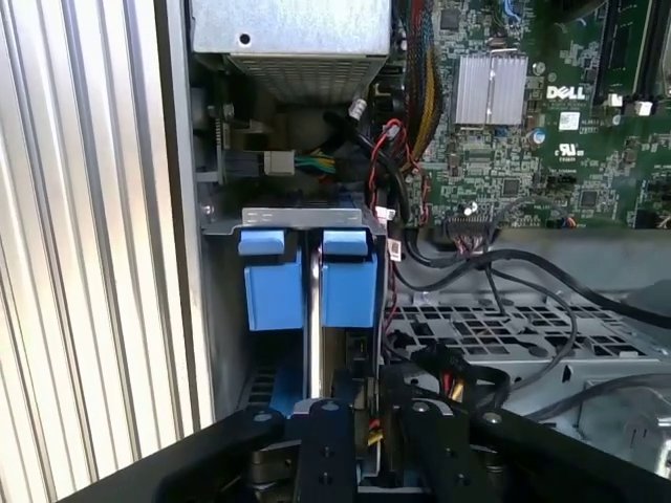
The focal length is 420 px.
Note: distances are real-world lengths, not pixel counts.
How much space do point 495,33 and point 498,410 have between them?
0.817ft

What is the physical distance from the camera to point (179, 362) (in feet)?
1.12

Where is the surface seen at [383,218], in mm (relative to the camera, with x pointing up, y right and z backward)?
(23, 28, -250)

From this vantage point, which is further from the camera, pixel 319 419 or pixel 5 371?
pixel 5 371

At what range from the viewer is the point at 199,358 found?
157mm

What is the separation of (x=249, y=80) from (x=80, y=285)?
9.52 inches

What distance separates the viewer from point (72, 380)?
341 mm

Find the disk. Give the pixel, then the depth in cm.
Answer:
(348, 293), 16.3 cm

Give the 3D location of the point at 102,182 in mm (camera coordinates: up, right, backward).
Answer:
(55, -173, -303)

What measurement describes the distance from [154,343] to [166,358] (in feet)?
0.05

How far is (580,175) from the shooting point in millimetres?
293

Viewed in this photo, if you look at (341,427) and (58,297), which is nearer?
(341,427)

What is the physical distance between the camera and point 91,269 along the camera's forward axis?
319 mm

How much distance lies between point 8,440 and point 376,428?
14.00 inches

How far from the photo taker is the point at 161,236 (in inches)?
12.42

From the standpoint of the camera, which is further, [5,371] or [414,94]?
[5,371]

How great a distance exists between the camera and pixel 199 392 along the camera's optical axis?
161mm

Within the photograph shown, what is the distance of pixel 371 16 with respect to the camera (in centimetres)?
12.9
